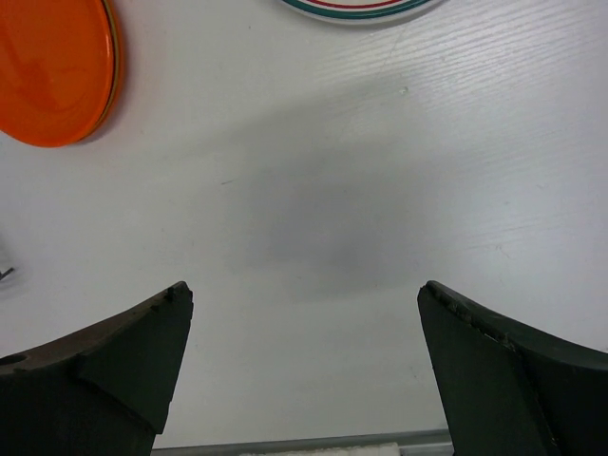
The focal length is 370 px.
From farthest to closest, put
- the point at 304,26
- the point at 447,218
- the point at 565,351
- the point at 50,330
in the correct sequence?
the point at 50,330 → the point at 447,218 → the point at 304,26 → the point at 565,351

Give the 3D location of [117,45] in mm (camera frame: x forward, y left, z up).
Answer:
(265, 137, 133)

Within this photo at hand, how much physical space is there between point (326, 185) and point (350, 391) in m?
0.195

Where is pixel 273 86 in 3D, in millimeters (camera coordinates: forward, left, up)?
(265, 25, 102)

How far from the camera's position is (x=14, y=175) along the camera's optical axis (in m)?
0.337

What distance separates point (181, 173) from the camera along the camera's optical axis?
0.303 meters

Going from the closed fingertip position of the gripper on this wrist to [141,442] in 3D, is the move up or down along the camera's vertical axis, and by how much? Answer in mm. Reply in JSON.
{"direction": "down", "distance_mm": 35}

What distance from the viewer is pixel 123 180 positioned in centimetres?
31.6

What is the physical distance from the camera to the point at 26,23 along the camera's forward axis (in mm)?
277

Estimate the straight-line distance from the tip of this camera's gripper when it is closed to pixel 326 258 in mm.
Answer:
155

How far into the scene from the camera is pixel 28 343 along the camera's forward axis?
1.355ft

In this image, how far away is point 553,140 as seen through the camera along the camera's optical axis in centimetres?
24.0

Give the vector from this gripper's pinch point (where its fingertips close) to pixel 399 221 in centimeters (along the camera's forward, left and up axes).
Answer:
(13.2, -7.0, 3.0)

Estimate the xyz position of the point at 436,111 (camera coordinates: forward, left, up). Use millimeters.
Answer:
(249, -86, 80)

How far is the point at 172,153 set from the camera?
0.298 metres

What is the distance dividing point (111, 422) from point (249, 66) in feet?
0.784

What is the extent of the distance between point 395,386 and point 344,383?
4.6 centimetres

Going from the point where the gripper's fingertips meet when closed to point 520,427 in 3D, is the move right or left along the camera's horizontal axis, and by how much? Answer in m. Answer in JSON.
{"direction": "right", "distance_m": 0.047}

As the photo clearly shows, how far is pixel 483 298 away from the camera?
28.7 centimetres

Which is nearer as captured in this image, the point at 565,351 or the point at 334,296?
the point at 565,351

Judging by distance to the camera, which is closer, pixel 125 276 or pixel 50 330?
pixel 125 276

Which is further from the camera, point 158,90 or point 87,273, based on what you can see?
point 87,273

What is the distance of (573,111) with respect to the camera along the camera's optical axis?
0.764ft

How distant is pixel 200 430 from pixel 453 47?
1.414 ft

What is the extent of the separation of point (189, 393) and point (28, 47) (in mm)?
341

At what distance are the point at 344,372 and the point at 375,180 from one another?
0.179m

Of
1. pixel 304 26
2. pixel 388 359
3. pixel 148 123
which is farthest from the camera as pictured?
pixel 388 359
